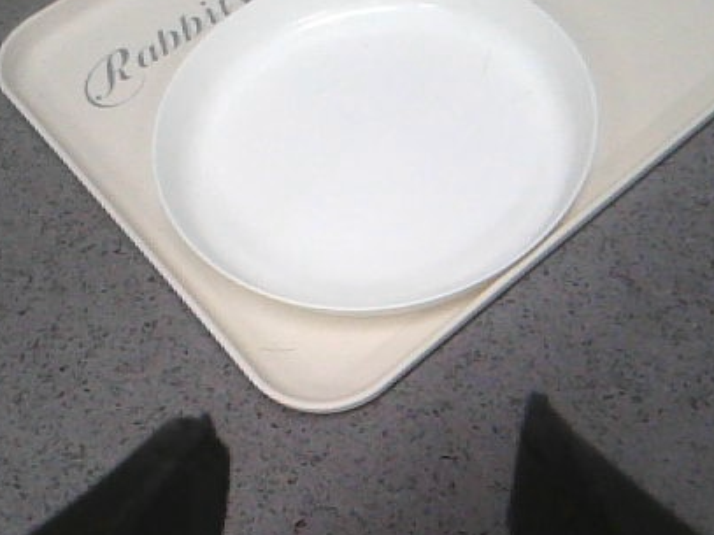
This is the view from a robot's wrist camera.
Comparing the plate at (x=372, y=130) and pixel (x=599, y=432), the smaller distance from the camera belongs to pixel (x=599, y=432).
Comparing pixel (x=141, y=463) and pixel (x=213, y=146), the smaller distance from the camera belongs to pixel (x=141, y=463).
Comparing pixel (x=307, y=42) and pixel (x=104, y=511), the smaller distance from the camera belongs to pixel (x=104, y=511).
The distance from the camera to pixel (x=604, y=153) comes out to 35.7 centimetres.
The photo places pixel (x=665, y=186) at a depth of 34.5 centimetres.
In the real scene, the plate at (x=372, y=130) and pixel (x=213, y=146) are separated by 7.0 centimetres, point to point.
